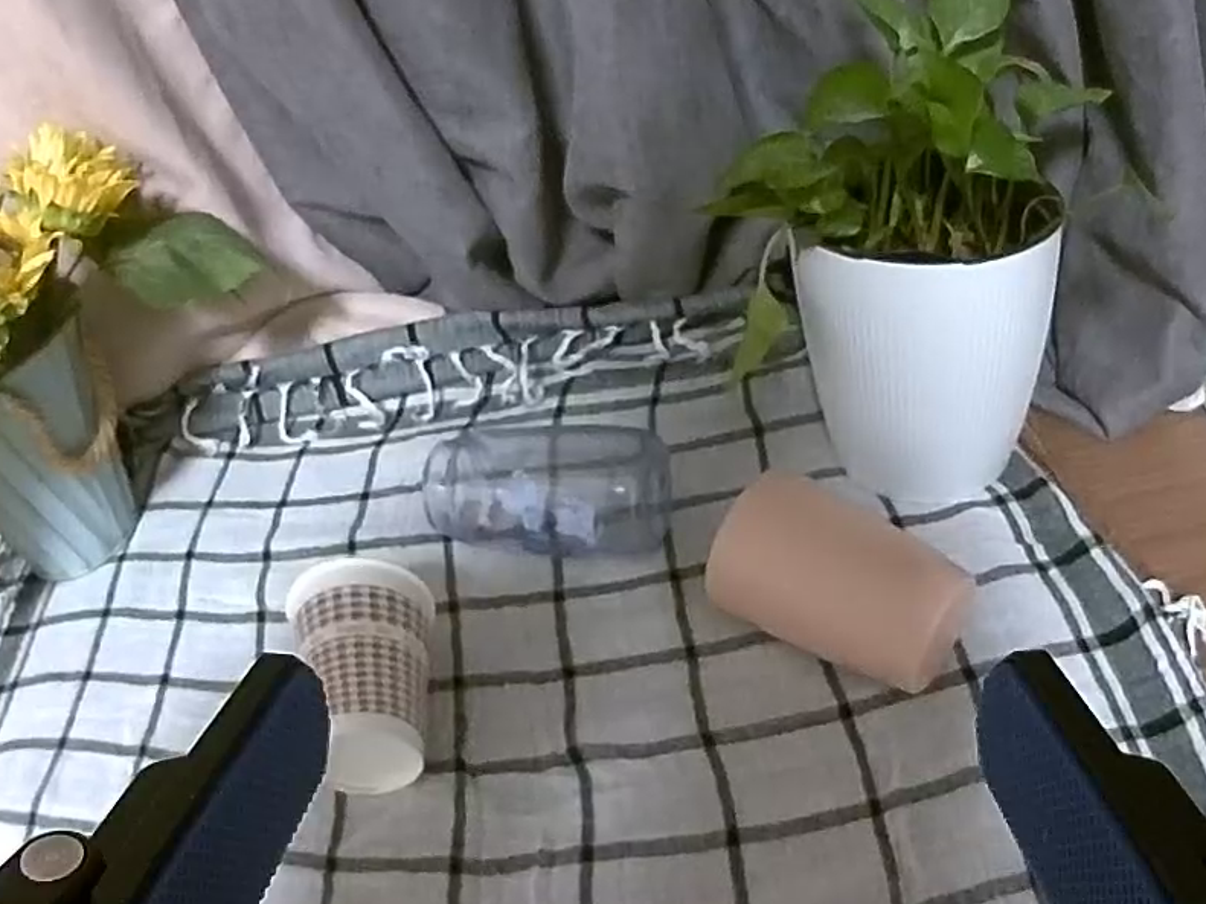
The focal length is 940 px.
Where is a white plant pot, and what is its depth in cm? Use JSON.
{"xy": [929, 355], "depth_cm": 43.5}
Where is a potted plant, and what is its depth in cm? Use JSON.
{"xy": [912, 197], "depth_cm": 43.9}
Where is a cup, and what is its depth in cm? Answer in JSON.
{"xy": [362, 616], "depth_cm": 40.9}
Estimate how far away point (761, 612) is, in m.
0.418
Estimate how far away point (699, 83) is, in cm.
52.6
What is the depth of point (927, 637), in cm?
37.2
